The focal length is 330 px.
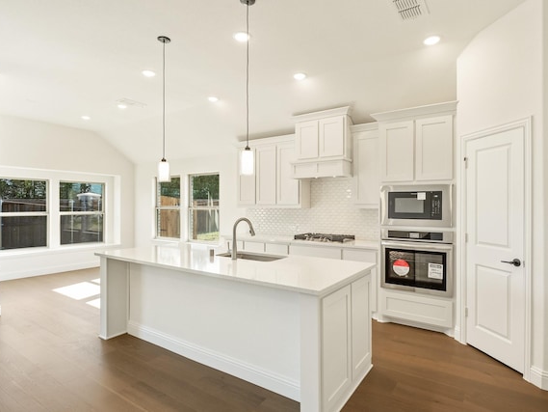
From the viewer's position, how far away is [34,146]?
627 centimetres

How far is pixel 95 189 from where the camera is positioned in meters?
7.77

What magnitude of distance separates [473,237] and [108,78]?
4674 millimetres

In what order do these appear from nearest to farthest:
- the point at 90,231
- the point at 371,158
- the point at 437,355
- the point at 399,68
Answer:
the point at 437,355, the point at 399,68, the point at 371,158, the point at 90,231

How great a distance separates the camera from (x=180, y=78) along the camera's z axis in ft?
13.7

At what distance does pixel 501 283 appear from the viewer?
2.91 metres

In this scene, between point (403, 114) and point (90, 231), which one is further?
point (90, 231)

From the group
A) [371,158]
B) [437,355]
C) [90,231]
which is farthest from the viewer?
[90,231]

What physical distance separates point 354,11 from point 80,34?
8.33 ft

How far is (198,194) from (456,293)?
206 inches

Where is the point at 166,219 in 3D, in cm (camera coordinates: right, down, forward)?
(-253, 32, 770)

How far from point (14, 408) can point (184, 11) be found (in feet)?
10.7

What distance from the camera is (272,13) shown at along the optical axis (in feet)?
8.97

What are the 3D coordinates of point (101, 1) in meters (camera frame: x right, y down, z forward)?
(-1.37, -1.62, 2.60)

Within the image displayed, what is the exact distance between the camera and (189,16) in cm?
280

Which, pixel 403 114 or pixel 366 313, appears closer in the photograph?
pixel 366 313

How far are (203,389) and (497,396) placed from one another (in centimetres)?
224

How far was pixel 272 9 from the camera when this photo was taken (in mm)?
2680

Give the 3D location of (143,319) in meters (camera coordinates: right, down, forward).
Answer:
(-1.39, 1.22, 3.51)

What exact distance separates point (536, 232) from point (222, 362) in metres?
2.80

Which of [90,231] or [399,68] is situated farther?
[90,231]

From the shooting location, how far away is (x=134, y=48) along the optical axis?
133 inches

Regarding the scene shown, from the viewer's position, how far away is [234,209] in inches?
249
